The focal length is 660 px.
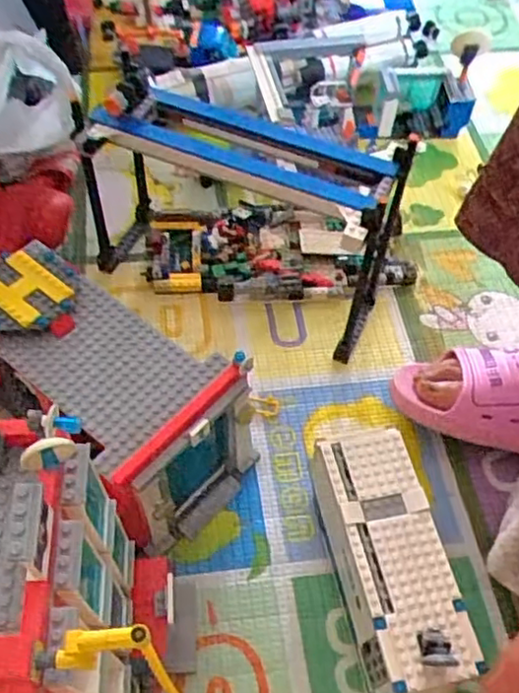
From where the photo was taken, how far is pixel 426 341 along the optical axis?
0.671m

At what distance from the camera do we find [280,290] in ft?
2.228

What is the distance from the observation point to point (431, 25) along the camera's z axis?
1.007m

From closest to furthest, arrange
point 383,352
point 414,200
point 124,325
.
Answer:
point 124,325
point 383,352
point 414,200

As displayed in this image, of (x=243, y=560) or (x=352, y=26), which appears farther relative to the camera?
(x=352, y=26)

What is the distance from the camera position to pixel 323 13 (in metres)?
1.030

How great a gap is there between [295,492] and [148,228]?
341mm

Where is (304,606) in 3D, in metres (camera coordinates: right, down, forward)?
(0.035, 0.202, 0.504)

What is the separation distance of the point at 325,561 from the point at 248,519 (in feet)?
0.234

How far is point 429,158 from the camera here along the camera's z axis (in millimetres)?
866

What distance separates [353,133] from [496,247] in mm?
330

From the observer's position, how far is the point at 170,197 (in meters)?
0.782

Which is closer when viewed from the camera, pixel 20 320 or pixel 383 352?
pixel 20 320

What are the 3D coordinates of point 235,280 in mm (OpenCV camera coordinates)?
(-24, -66, 675)

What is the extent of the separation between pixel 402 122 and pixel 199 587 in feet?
2.145

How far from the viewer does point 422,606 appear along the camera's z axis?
0.431 m

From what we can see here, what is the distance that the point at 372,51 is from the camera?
0.856 meters

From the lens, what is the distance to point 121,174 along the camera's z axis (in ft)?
2.654

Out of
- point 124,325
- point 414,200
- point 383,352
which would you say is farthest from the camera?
point 414,200

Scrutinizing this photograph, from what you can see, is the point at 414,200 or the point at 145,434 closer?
the point at 145,434

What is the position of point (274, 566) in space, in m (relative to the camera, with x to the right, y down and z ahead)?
(0.012, 0.176, 0.521)

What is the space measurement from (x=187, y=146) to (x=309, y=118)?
31.8 cm

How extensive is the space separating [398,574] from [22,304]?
1.108 feet
